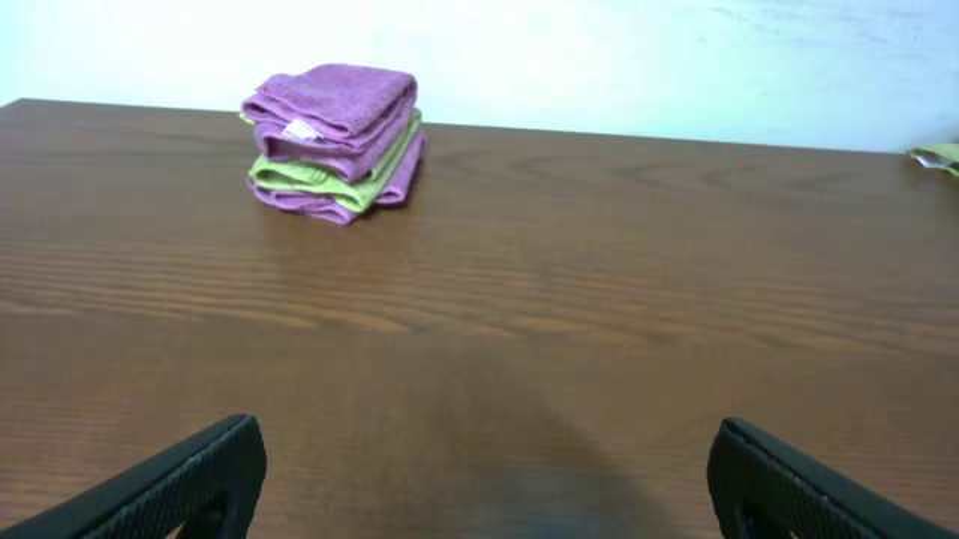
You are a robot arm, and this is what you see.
pointing at the white label @ (297,129): required horizontal and vertical move
Answer in centimetres. Answer in a sentence. Answer: The lateral and vertical move bringing the gripper in line with the white label @ (297,129) is 13.8 cm to the left and 0.8 cm up.
How far is it, along the gripper's heading, from the fingertips to the magenta cloth @ (354,99)? Answer in centimetres. Answer in a sentence. Answer: In the gripper's forward direction, the gap from the tips to the magenta cloth @ (354,99) measures 34.8 cm.
Along the gripper frame's vertical axis, how far is the magenta cloth @ (354,99) from where the gripper points? Answer in centimetres. Answer in a sentence. Answer: In the tool frame, the up-or-down offset from the tool line to the magenta cloth @ (354,99) is 2.3 cm up.
My fingers vs the magenta cloth @ (354,99): how far apart, left to right? Answer in centimetres. Answer in a sentence. Answer: The sideways correction needed to align the end effector with the magenta cloth @ (354,99) is 10.7 cm to the left.
how far ahead of the gripper tips is the white label @ (297,129) along its axis
Answer in centimetres. Answer in a sentence. Answer: For the fingertips to be even with the white label @ (297,129), the arm must advance 29.5 cm.
